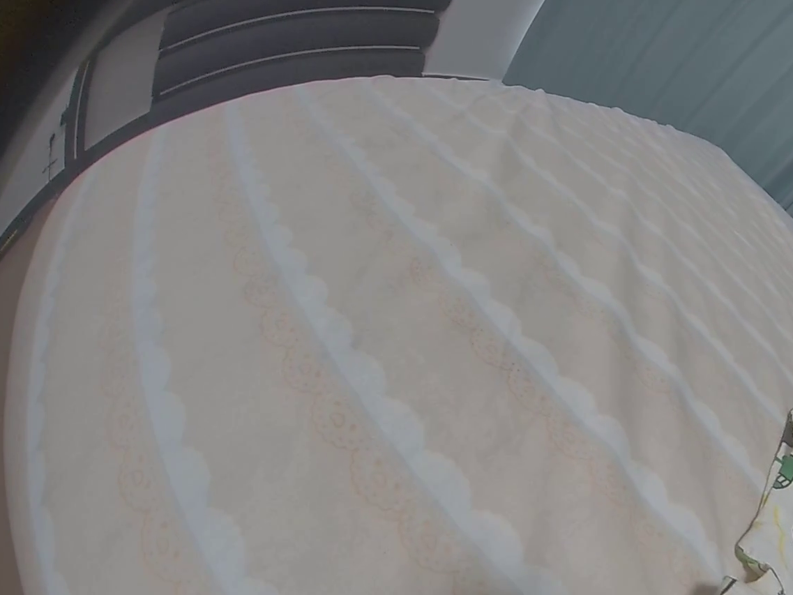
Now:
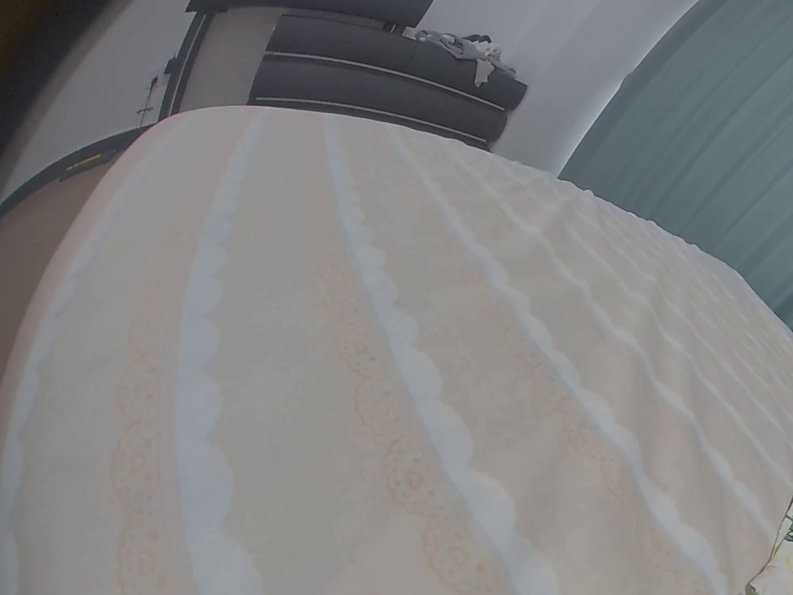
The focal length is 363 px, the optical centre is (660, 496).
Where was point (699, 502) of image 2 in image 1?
[687, 472]
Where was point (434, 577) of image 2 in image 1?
out of view
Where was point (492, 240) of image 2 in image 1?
[436, 209]
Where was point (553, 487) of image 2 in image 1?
[549, 506]
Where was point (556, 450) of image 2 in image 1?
[546, 464]
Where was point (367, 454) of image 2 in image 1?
[383, 533]
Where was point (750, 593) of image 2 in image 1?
[738, 560]
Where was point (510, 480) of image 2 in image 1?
[511, 512]
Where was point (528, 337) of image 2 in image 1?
[495, 333]
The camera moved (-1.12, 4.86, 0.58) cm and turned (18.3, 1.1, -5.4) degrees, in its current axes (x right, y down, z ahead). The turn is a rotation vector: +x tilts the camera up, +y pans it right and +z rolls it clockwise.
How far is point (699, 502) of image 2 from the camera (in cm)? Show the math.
In image 1: (687, 472)
Lens distortion: small
Without the rotation = (687, 472) rotated by (-18.3, -1.1, 5.4) degrees = (677, 592)
Disparity in y = 592 − 502 = 90 px
Pixels from centre = 592 − 496 = 96 px
Depth = (focal length × move down − pixels from centre × move ahead) ÷ disparity = (363 × 4.86 − 96 × 0.58) ÷ 90 = (1764.18 − 55.68) ÷ 90 = 1708.5 ÷ 90 = 19.0 cm
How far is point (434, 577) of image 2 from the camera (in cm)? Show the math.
In image 1: out of view, so can't triangulate
Depth ≈ 8.7 cm
